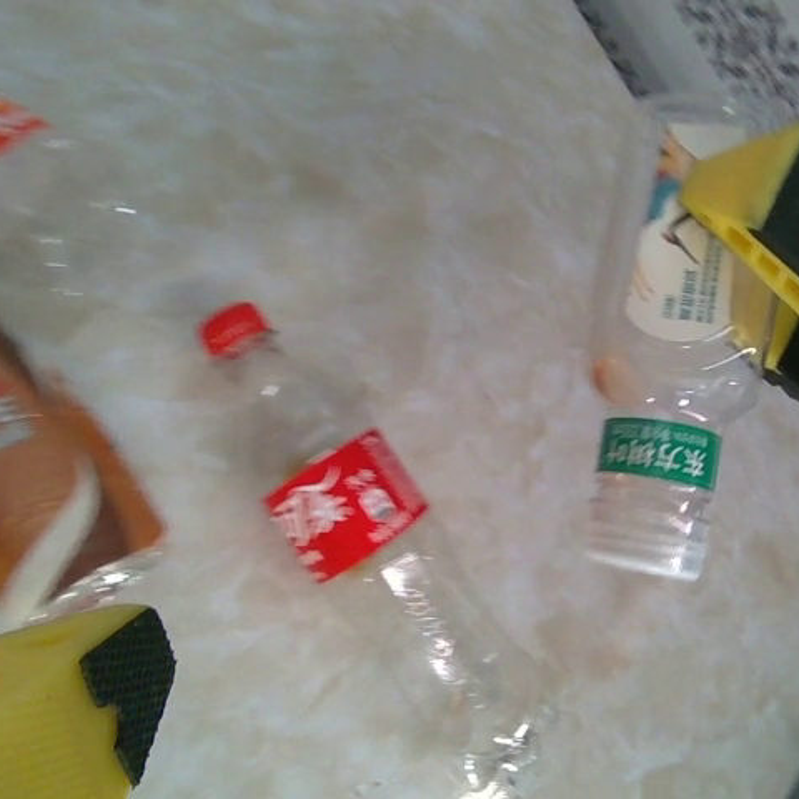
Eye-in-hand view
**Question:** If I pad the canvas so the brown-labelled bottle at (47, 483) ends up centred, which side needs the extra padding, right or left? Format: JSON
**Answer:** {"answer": "left"}

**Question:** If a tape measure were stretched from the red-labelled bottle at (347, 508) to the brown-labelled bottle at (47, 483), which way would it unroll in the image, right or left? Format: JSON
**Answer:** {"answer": "left"}

